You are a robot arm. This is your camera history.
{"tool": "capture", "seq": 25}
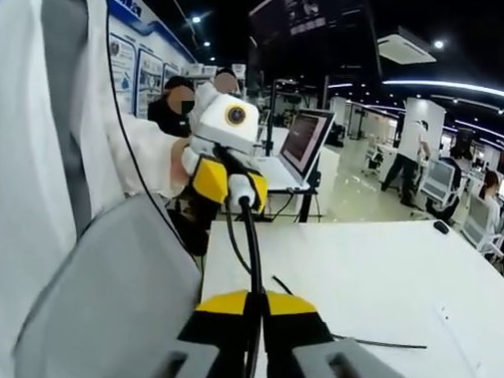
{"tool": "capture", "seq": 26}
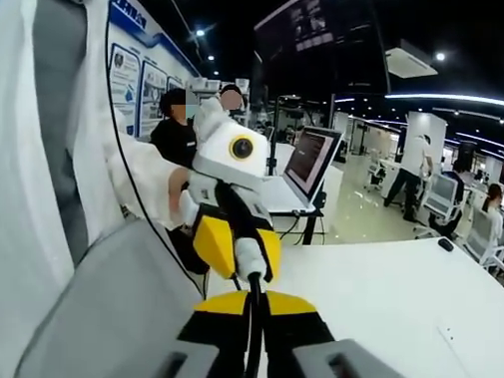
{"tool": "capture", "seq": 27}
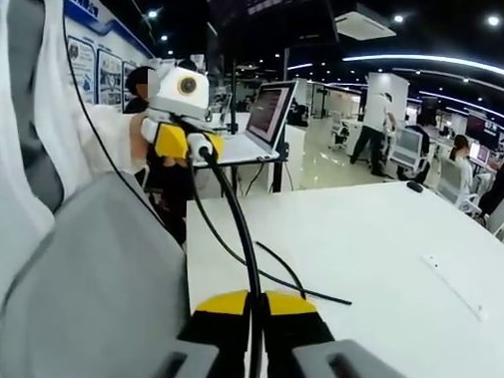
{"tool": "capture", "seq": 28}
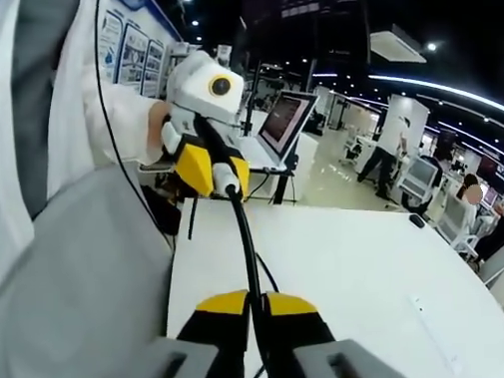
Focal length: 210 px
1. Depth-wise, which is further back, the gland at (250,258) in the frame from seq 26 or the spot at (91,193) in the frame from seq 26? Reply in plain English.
The farther one is the spot at (91,193) in the frame from seq 26.
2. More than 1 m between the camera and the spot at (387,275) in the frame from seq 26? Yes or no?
no
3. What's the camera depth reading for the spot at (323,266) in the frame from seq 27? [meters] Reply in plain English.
About 0.42 m.
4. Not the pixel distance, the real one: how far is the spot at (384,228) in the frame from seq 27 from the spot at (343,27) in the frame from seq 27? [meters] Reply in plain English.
Estimated: 3.48 m.
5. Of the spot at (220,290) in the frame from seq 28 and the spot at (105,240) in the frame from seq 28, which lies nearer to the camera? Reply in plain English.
Closer: the spot at (105,240) in the frame from seq 28
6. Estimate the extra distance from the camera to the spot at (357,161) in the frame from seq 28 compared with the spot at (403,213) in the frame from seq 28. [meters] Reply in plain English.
2.98 m behind.
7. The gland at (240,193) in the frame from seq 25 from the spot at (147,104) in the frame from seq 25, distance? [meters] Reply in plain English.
My estimate is 2.92 m.
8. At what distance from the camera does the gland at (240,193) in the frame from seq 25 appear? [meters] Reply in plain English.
Depth: 0.17 m.
